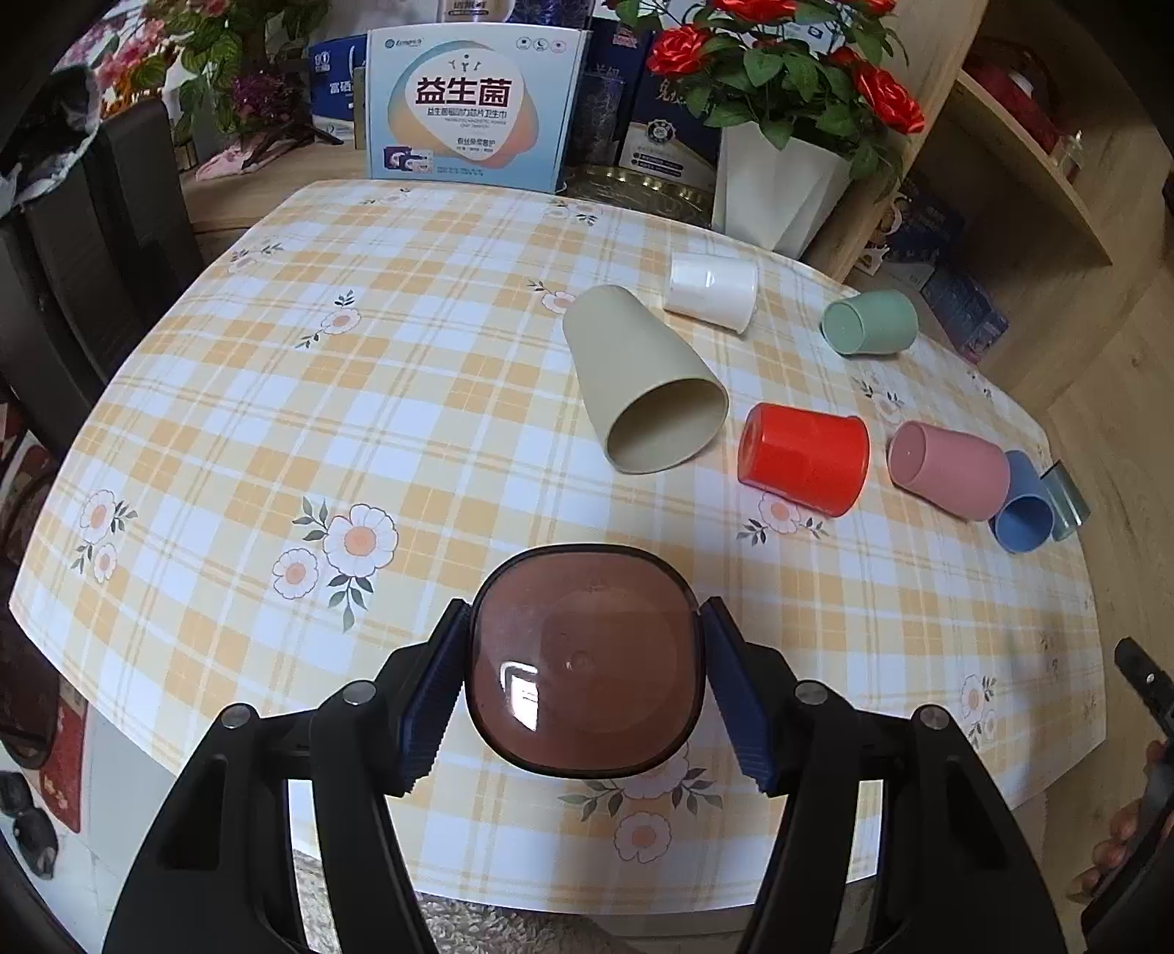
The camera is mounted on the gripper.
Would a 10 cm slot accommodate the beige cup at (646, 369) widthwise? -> Yes
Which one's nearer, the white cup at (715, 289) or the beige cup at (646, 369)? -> The beige cup
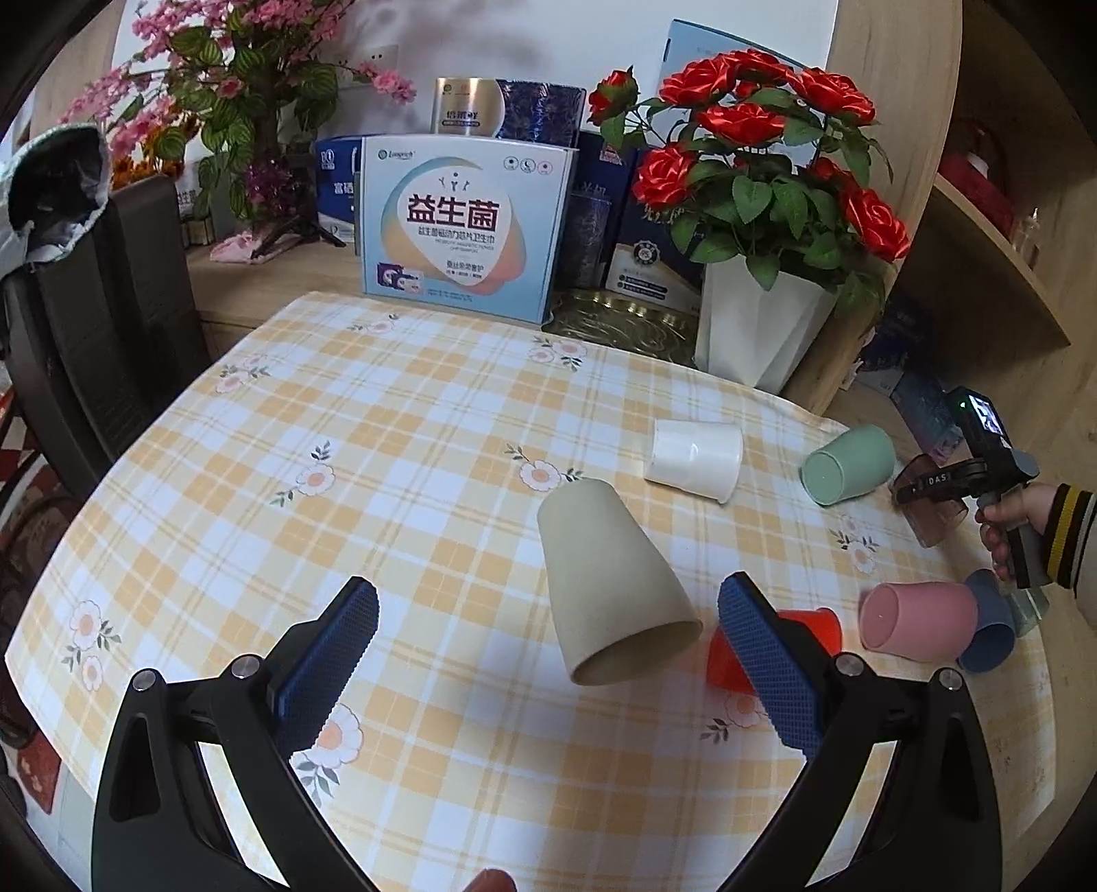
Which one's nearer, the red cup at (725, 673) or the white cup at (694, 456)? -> The red cup
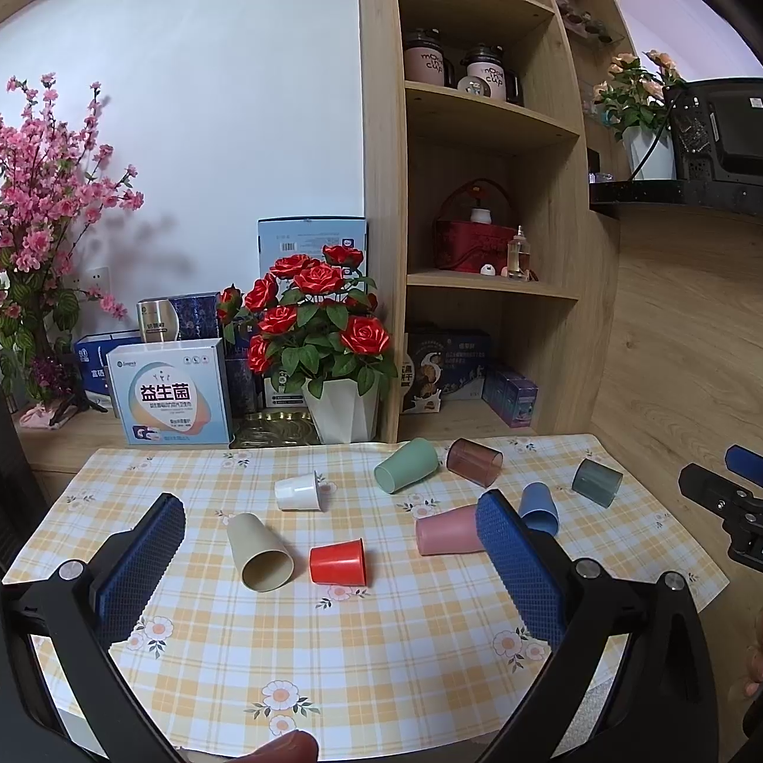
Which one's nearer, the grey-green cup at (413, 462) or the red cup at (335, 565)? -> The red cup
